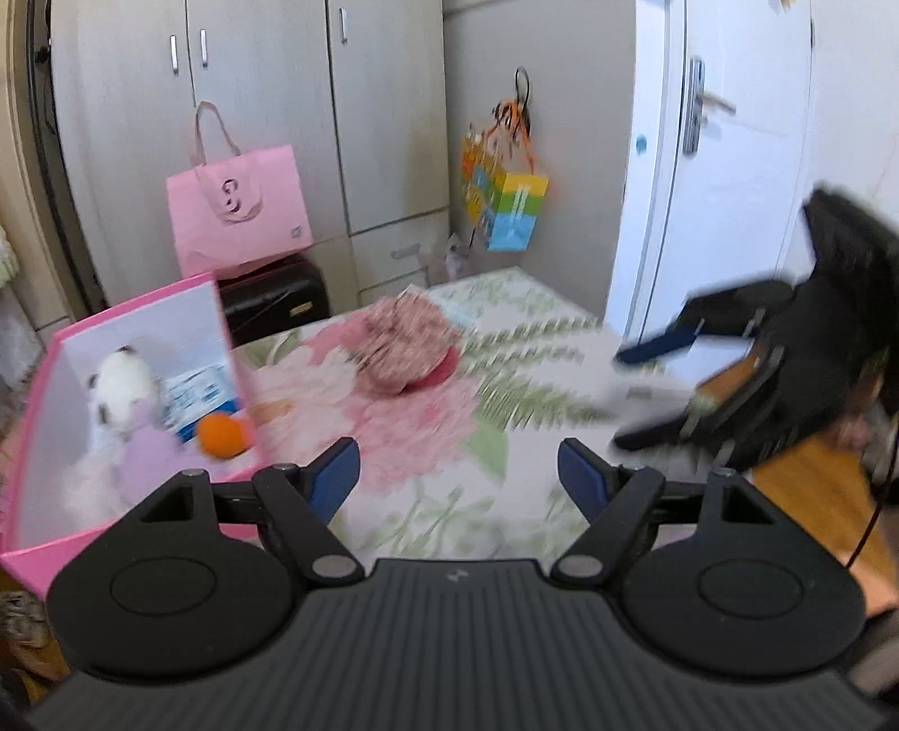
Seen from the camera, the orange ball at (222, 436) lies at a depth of 30.1 cm.
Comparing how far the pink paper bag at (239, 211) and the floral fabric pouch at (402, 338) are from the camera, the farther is the pink paper bag.
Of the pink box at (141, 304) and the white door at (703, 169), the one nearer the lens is the pink box.
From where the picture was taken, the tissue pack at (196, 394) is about 35.5 cm away.
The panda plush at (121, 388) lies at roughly 28.2 cm from the camera.
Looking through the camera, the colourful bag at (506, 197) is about 86.2 cm away.
